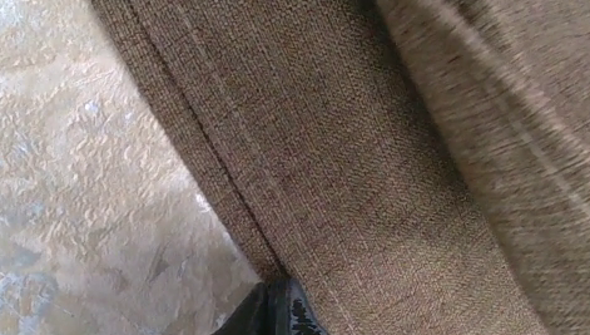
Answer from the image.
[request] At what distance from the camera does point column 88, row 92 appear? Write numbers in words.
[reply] Five inches.
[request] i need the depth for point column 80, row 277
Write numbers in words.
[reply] Five inches.
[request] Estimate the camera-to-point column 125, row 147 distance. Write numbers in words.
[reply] Five inches.
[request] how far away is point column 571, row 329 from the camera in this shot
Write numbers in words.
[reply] Four inches.
